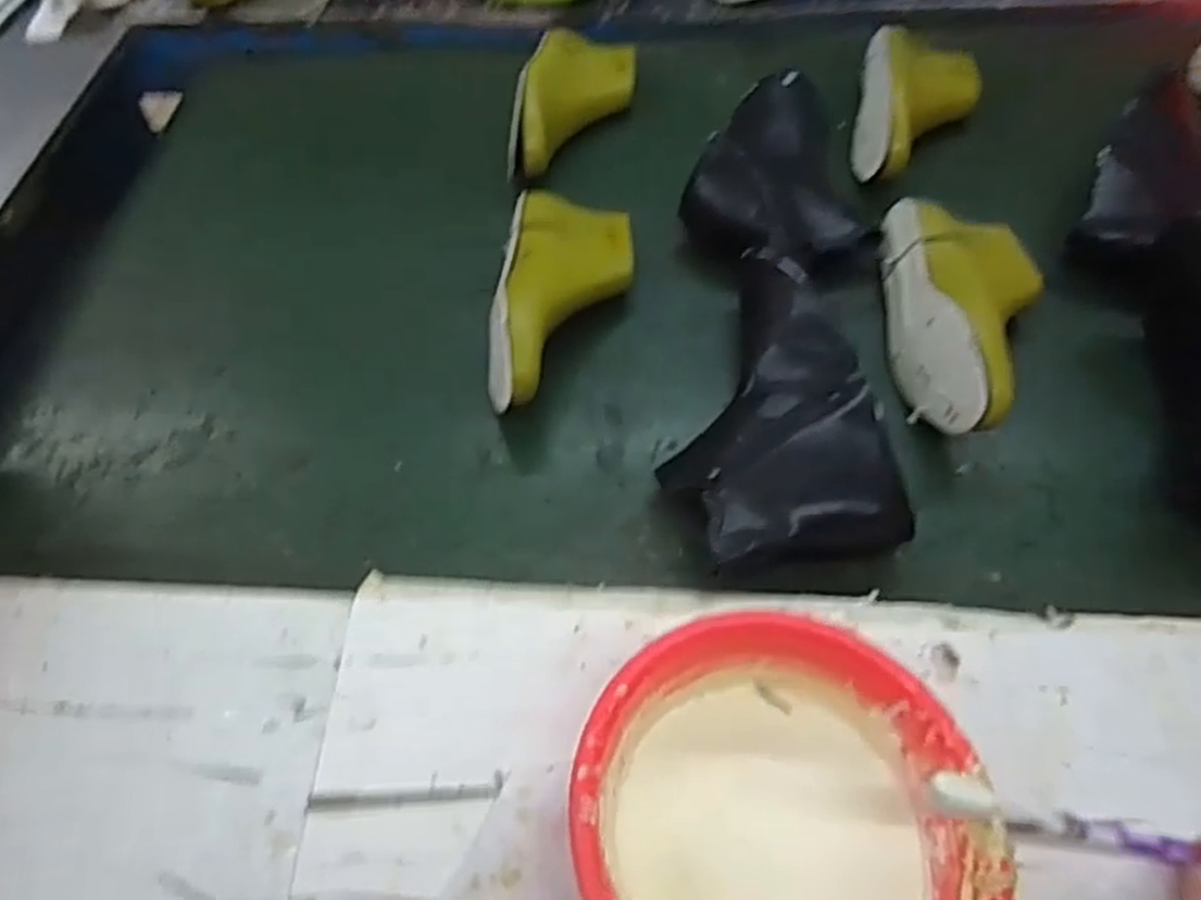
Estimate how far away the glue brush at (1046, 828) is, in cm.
39.2
